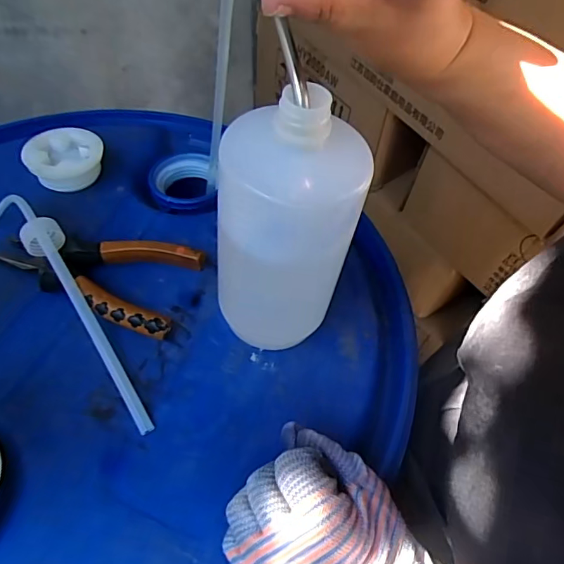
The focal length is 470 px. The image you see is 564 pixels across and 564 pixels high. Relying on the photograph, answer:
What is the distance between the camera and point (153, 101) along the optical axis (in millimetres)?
1148

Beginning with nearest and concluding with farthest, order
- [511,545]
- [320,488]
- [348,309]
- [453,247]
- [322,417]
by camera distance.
[511,545]
[320,488]
[322,417]
[348,309]
[453,247]

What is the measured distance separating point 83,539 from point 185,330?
158 mm

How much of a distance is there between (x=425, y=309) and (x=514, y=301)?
97.6 centimetres

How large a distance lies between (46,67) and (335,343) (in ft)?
2.967

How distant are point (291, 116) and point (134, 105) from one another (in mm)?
1003

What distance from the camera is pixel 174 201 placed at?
0.485 metres

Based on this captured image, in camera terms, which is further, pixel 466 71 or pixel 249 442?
pixel 249 442

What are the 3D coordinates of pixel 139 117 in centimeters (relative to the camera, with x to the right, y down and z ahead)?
(-17.5, -20.1, 58.1)

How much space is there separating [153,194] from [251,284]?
0.235m

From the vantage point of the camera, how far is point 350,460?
0.288 meters

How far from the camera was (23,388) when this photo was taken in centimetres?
35.3

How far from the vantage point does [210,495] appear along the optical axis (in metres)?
0.321

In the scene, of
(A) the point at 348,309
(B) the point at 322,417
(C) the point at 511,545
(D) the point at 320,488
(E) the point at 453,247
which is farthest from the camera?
(E) the point at 453,247

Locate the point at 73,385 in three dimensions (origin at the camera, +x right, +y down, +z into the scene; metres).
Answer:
(-0.156, 0.078, 0.355)

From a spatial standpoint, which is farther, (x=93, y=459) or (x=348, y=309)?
(x=348, y=309)

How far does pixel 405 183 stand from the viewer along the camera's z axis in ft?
3.616

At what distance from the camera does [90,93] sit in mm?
1042

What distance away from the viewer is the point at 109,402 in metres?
0.348

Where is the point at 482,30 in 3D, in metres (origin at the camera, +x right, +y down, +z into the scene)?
(0.108, -0.136, 0.256)

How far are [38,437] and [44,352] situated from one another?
6.7 centimetres

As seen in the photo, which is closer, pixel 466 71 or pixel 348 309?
pixel 466 71

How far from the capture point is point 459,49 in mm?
254
